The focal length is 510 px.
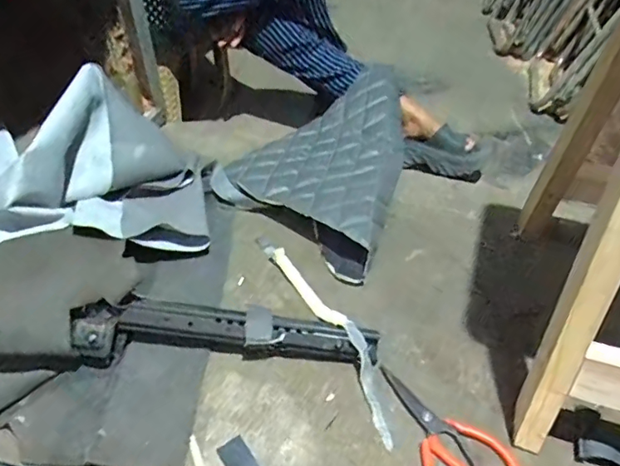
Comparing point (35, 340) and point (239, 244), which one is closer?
point (35, 340)

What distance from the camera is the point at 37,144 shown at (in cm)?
69.2

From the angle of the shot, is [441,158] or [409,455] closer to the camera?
[409,455]

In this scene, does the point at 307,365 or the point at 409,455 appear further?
the point at 307,365

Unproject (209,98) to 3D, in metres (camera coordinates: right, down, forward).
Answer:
(-0.261, -0.350, 1.326)

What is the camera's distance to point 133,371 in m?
0.66

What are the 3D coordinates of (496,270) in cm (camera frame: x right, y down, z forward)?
(29.9, 5.9, 81.4)

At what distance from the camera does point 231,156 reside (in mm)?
1032

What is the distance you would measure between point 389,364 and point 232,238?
12.75 inches

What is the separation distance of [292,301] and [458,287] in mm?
253

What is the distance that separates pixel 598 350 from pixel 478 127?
109.8 centimetres

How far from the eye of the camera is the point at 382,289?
75.2cm

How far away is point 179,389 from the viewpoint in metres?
0.65

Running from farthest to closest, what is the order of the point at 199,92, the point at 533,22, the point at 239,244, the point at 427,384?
1. the point at 533,22
2. the point at 199,92
3. the point at 239,244
4. the point at 427,384

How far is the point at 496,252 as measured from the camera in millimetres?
836

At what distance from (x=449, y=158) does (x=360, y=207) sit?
40.0cm

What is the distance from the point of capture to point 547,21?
1.68 meters

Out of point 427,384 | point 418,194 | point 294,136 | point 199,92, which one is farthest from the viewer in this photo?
point 199,92

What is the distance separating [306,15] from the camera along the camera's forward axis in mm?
1090

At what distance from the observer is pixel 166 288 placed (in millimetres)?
743

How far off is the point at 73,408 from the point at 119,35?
0.71m

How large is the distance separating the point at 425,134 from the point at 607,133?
0.40 metres

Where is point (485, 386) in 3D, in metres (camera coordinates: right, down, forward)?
(0.220, 0.192, 0.638)
